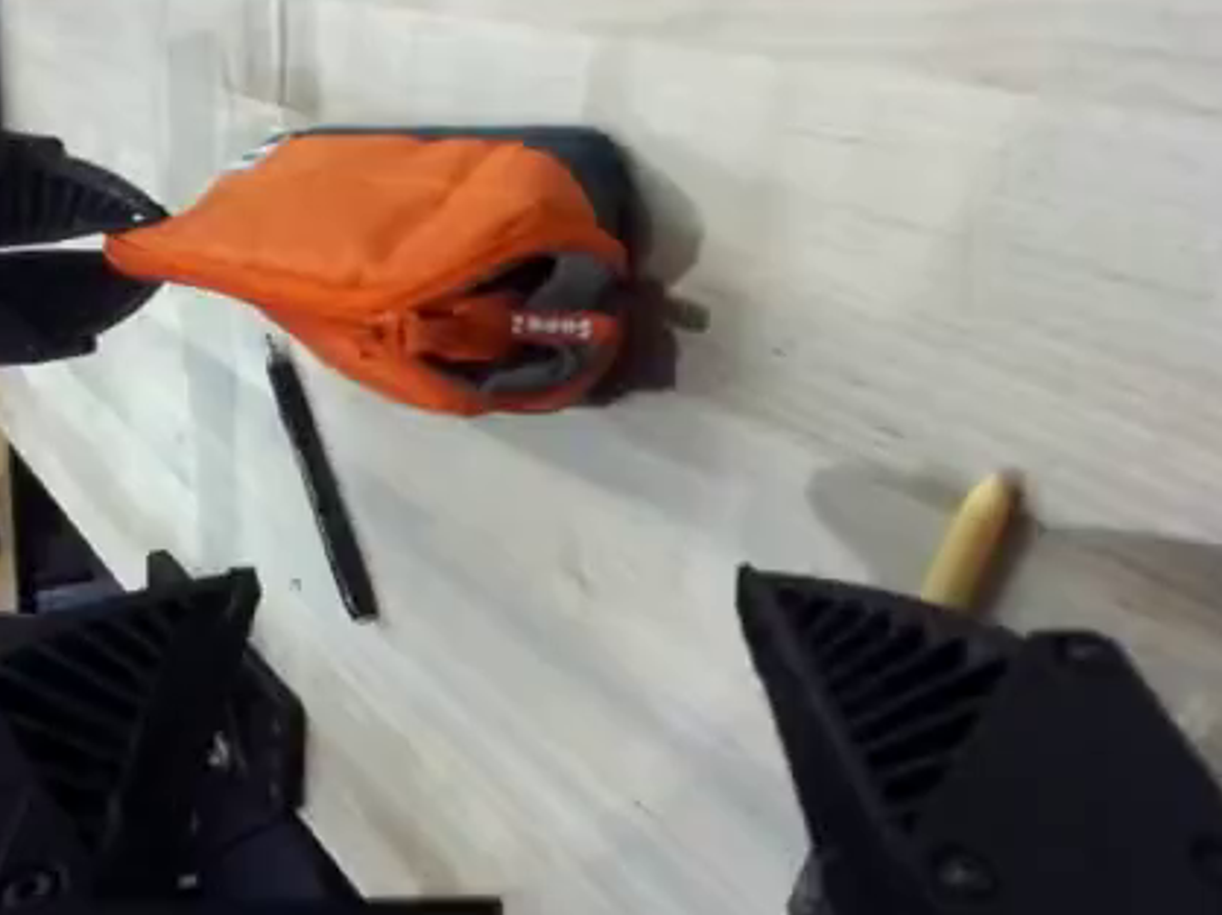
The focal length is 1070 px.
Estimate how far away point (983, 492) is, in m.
0.23
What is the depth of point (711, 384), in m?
0.30
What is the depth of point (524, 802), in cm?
40.4
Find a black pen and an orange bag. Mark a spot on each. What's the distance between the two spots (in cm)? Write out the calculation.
Black pen: at (285, 378), depth ≈ 49.9 cm
Orange bag: at (422, 244), depth ≈ 27.8 cm
Offset in the image plane ≈ 7.9 cm
Depth offset = 49.9 - 27.8 = 22.1 cm
Straight-line distance = √(offset in the image plane² + depth offset²) = √(7.9² + 22.1²) = 23.5 cm
